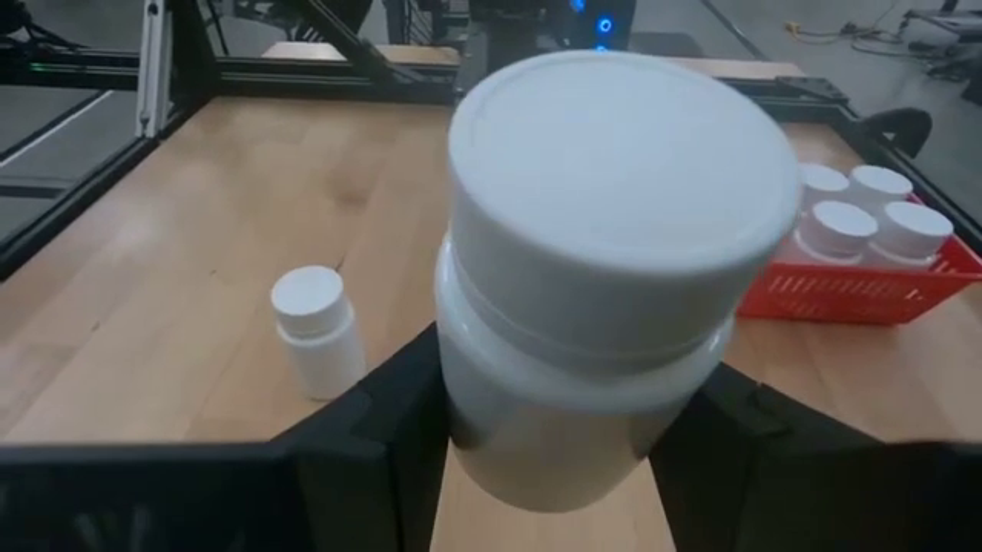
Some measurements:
**Question:** How wide is the white cap near (625, 166) from the gripper's point of view in cm?
**Answer:** around 4 cm

**Question:** Which is nearer to the camera, would you say: the white cap near (625, 166) or the red basket near (830, 293)?
**Answer:** the white cap

**Question:** How far off is the bottle near (315, 313) from whoever took this picture in cm?
**Answer:** around 24 cm

